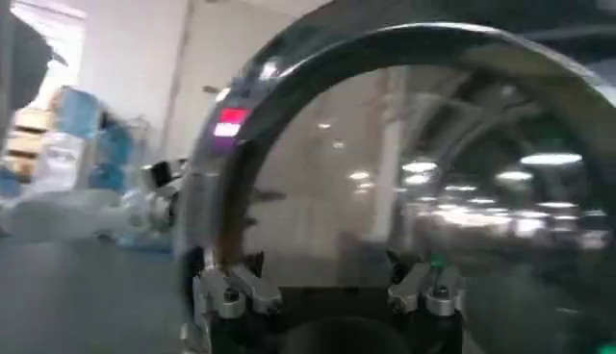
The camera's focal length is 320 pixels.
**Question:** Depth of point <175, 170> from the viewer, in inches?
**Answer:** That's 23.5 in.

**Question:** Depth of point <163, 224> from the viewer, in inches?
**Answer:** That's 22.3 in.

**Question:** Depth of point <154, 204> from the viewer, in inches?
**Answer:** That's 21.9 in.

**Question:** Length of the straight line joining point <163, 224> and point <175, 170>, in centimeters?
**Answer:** Straight line: 10.3 cm.

